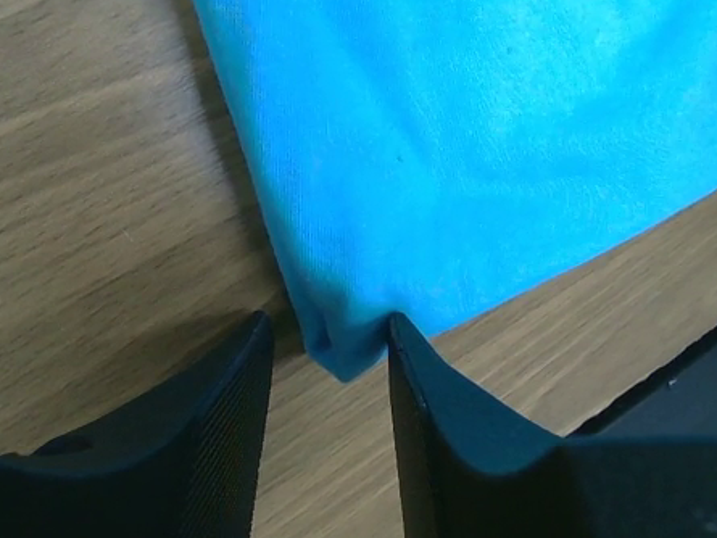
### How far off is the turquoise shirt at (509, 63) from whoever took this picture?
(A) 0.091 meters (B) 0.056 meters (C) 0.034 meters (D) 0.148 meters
D

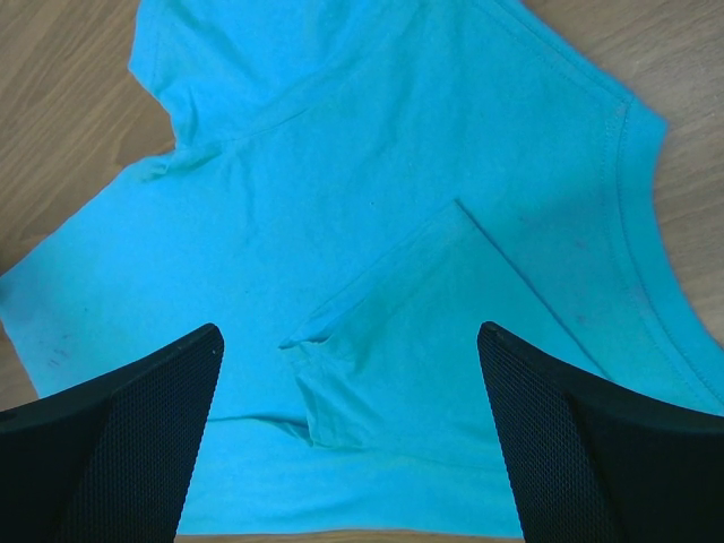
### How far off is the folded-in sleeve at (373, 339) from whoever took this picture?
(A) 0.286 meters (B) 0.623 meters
A

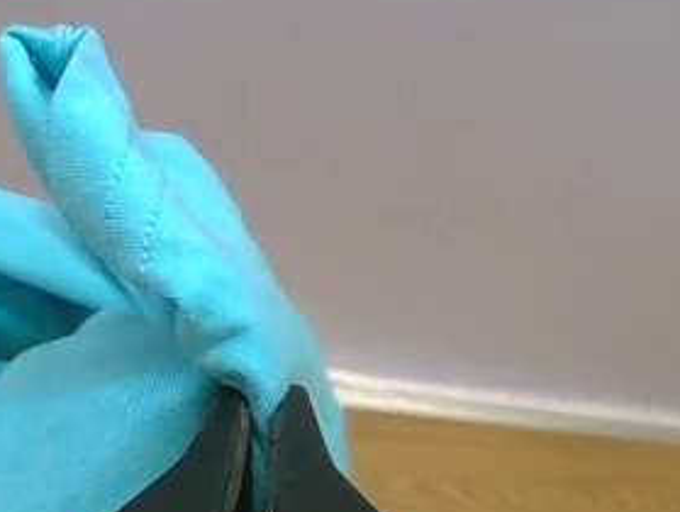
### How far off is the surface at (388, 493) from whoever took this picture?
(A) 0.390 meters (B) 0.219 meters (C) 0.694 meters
C

